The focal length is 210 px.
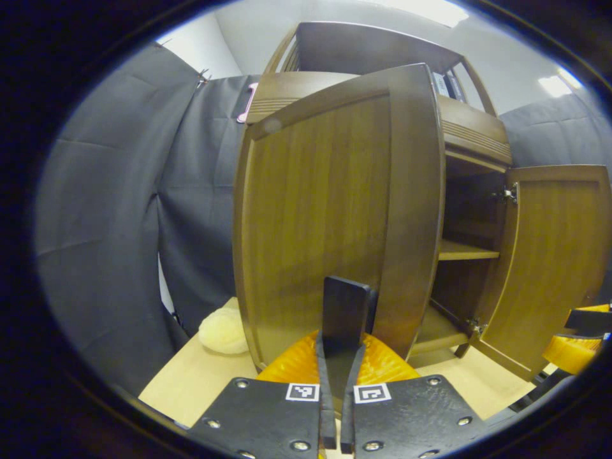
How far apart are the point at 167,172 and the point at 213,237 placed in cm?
40.7

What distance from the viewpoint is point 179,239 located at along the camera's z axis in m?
0.740

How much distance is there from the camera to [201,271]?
75.6cm

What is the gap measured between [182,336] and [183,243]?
0.588 meters

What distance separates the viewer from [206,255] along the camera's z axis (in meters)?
0.752

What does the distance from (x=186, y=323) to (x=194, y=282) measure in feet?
0.938

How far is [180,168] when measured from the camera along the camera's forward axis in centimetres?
72.1

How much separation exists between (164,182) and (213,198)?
0.281 metres

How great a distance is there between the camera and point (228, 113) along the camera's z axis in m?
0.721

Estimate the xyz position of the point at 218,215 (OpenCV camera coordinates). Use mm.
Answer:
(-343, -63, 741)

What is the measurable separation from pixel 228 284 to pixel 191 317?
32.2cm

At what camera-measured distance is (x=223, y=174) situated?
73.5 cm

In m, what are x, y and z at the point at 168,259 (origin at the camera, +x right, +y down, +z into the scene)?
(-0.613, 0.140, 0.743)

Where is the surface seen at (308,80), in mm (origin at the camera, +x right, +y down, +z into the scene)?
(-6, -185, 167)

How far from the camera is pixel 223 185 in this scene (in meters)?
0.736

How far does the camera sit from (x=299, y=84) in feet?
0.550

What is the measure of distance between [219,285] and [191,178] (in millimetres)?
508

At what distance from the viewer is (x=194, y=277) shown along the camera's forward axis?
757 millimetres
